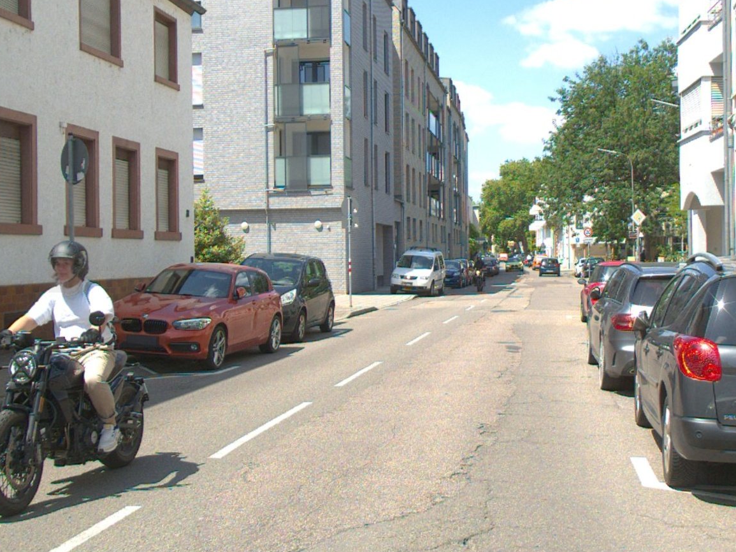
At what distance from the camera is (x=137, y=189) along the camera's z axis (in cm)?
2077

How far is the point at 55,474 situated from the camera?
6.81 meters

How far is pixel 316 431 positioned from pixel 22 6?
36.0ft

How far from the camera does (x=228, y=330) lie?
15.5 meters

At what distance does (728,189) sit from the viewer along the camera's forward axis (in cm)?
2483

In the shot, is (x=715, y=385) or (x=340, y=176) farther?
(x=340, y=176)

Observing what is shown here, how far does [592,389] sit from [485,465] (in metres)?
4.79

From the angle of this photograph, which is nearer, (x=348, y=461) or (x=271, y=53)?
(x=348, y=461)

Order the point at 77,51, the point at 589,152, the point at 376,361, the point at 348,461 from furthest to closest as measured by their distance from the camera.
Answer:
the point at 589,152, the point at 77,51, the point at 376,361, the point at 348,461

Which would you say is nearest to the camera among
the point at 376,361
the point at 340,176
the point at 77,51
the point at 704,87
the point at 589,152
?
the point at 376,361

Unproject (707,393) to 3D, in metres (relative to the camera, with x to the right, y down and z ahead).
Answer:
(2.10, 0.69, 6.32)

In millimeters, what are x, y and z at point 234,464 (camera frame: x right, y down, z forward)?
(-956, 1285, 7437)

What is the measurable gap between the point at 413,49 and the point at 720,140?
1506 inches

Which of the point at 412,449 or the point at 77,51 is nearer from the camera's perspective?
the point at 412,449

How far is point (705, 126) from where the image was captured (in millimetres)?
26909

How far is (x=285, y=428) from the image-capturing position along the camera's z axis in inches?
345

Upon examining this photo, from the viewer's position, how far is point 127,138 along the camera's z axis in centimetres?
2015

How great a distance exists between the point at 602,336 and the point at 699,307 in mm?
5935

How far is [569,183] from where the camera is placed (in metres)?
79.2

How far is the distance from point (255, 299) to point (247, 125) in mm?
25468

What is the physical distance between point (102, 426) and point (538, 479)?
309 centimetres

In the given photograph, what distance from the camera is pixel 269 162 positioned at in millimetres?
40969

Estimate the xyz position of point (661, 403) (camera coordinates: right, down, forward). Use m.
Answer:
(2.20, 0.91, 7.69)
